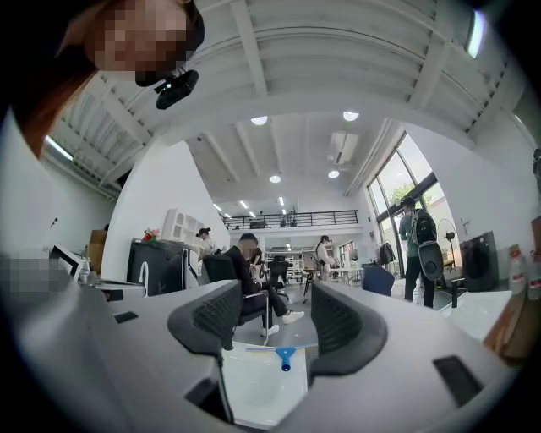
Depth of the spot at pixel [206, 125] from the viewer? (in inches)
Around 48.4 in
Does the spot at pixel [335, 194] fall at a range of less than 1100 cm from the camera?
Yep
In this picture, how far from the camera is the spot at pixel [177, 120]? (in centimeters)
Around 122.8 cm
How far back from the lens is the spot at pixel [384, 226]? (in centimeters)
Around 451.8 cm
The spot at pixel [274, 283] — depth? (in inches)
Around 124.4 in
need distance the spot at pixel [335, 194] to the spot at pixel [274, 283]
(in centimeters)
Around 595.8 cm
